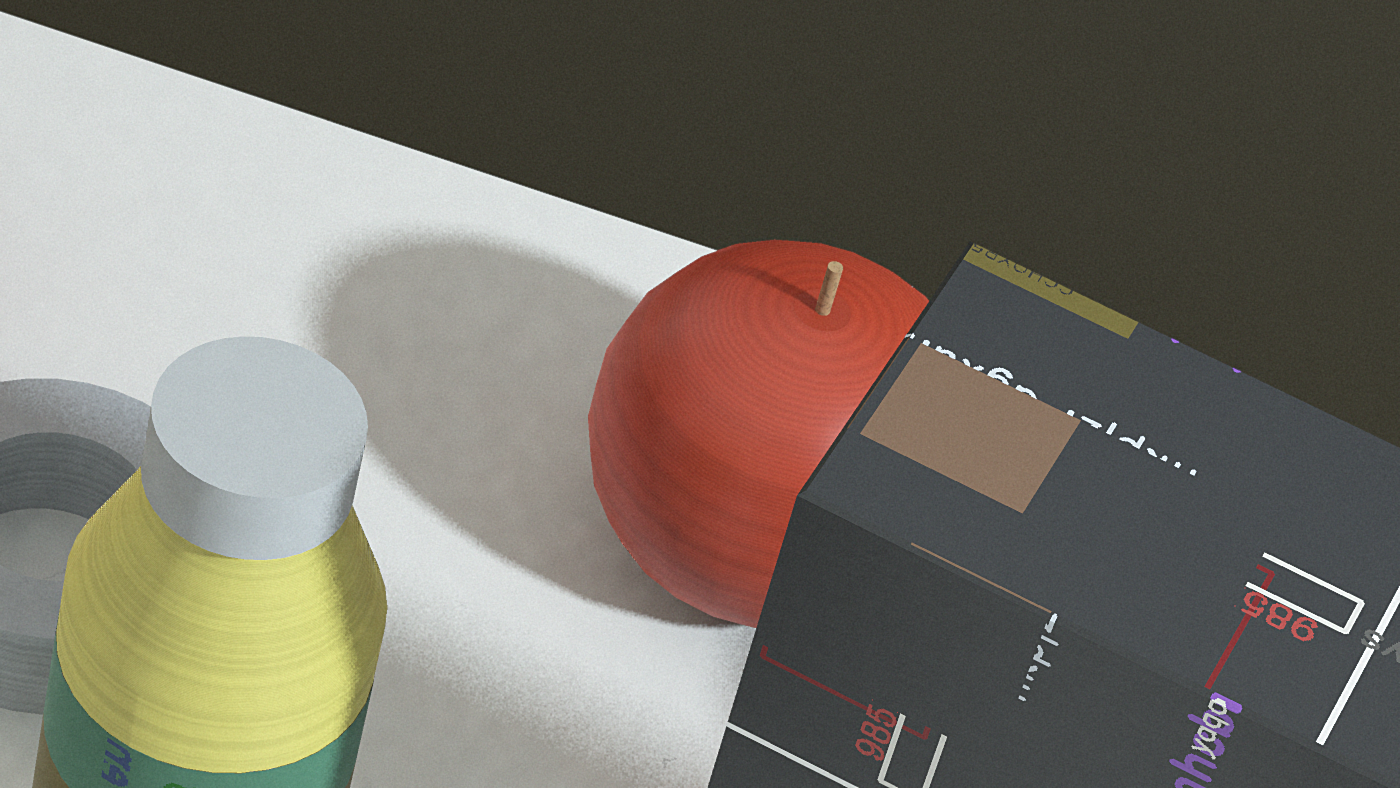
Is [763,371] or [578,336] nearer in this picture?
[763,371]

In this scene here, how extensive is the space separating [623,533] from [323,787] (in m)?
0.115

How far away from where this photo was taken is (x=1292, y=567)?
0.650m

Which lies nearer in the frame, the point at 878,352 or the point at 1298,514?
the point at 1298,514

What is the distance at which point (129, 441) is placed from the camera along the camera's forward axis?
32.56 inches

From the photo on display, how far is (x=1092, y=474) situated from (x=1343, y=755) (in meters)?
0.052

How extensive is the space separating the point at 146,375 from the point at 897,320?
0.134 m

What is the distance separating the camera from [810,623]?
0.657m

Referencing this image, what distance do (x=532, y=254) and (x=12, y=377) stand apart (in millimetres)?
100

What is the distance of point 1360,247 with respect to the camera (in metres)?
1.211

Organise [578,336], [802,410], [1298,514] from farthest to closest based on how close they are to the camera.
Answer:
[578,336], [802,410], [1298,514]

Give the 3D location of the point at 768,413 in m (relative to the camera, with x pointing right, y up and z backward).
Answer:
(0.011, -0.003, -0.809)

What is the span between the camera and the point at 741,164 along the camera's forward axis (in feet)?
4.087

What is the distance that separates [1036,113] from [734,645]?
0.386 m

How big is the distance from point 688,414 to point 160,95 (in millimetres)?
149

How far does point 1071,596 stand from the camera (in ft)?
2.097

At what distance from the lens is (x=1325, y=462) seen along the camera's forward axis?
0.664 metres

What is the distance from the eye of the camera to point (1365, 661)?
641 millimetres

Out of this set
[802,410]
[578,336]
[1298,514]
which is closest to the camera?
[1298,514]

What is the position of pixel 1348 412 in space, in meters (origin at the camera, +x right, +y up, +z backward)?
(0.161, -0.005, -1.248)

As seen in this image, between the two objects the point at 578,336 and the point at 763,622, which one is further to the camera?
the point at 578,336

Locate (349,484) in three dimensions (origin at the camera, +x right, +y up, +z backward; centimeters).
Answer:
(-4.8, -1.2, -69.5)

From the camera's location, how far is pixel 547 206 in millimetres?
910
